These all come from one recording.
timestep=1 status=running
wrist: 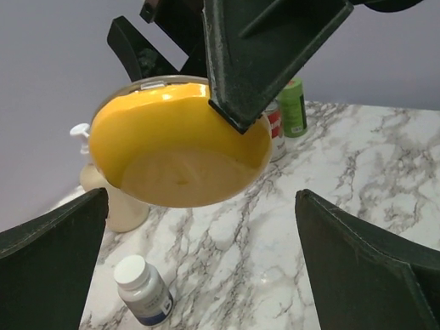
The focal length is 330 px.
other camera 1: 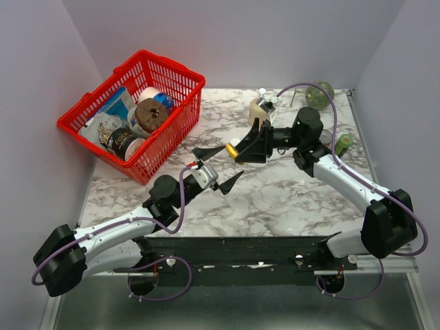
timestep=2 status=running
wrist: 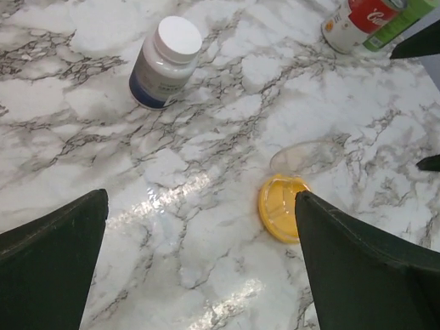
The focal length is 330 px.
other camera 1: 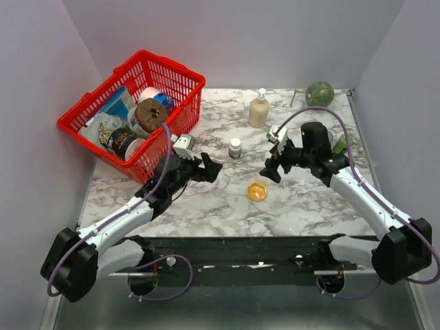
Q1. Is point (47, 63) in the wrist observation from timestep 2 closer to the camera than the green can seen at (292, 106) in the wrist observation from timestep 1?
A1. yes

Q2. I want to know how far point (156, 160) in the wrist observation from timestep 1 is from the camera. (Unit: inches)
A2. 4.6 in

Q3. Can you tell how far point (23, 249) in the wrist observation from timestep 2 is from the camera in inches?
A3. 3.4 in

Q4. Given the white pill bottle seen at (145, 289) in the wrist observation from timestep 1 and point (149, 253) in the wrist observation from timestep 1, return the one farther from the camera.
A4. point (149, 253) in the wrist observation from timestep 1

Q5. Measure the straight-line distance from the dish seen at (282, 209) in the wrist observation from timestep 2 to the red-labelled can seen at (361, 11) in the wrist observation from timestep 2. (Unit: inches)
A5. 12.0 in

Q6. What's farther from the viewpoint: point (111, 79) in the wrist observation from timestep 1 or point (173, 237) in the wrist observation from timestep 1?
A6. point (111, 79) in the wrist observation from timestep 1

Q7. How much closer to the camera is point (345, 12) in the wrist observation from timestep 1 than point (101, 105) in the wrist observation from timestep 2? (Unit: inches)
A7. 7.1 in

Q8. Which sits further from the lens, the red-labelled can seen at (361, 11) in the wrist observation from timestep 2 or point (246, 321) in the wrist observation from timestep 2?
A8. the red-labelled can seen at (361, 11) in the wrist observation from timestep 2

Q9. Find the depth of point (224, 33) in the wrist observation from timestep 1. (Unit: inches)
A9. 4.5 in

